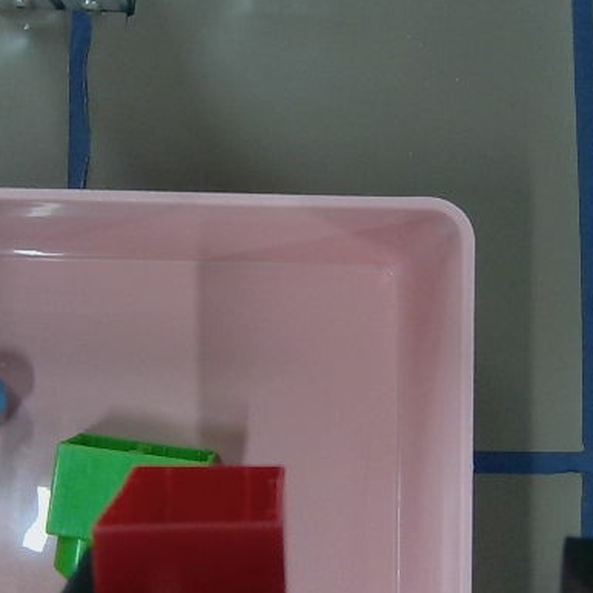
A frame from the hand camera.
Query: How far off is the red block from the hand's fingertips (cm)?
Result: about 5.0 centimetres
